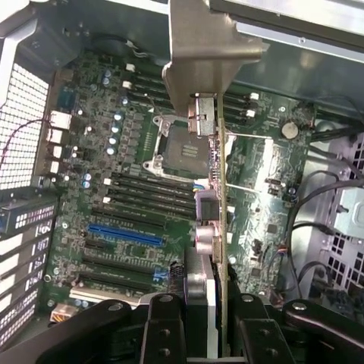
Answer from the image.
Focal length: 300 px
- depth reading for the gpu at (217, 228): 12.7 cm
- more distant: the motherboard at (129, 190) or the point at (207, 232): the motherboard at (129, 190)
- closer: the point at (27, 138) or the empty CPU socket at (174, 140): the point at (27, 138)
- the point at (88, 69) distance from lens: 35.8 cm
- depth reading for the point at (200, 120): 11.9 cm
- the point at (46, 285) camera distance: 36.9 cm
